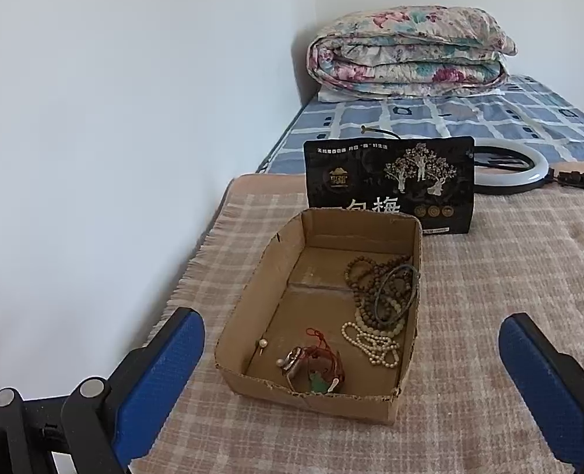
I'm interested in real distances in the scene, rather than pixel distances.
How far is the spot at 481,423 to the spot at 483,425?
Answer:
3 mm
Estimate depth: the spot at 436,185.
Answer:
465 mm
How much distance separates the camera from the spot at 204,167?
Answer:
623 mm
The spot at 376,14 is how far from the camera?
Answer:
1040 mm
Distance between the spot at 106,397 and the spot at 567,470 please
Answer:
346 mm
Who's farther from the camera here, the spot at 106,397 or the spot at 567,470?
Answer:
the spot at 567,470
Need depth of the spot at 481,423 from the camera.
Answer:
264 mm
